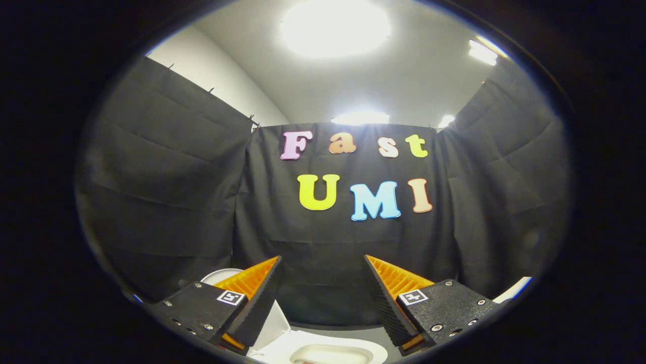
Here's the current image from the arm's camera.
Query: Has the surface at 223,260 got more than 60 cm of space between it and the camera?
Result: Yes.
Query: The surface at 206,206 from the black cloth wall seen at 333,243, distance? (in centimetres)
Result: Straight line: 95 cm.
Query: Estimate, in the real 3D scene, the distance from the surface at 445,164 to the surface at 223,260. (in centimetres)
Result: ~197 cm
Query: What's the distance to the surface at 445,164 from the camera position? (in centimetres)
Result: Roughly 115 cm.
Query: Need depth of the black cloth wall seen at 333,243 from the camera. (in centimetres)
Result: Around 109 cm.
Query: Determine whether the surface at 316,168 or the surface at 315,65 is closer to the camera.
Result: The surface at 316,168 is closer.
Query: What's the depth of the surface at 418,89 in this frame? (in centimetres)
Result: Somewhere near 215 cm.
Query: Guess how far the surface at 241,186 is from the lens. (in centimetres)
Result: Depth: 126 cm.
